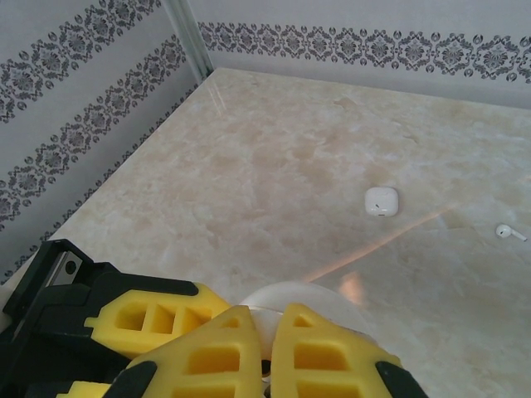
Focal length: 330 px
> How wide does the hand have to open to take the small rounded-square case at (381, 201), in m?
0.045 m
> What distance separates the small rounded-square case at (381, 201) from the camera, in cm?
45.0 cm
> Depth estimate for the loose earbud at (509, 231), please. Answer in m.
0.398 m
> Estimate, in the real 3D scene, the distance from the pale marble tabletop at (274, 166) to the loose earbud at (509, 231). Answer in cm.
34.7 cm
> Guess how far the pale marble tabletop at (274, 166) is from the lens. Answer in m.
0.569 m
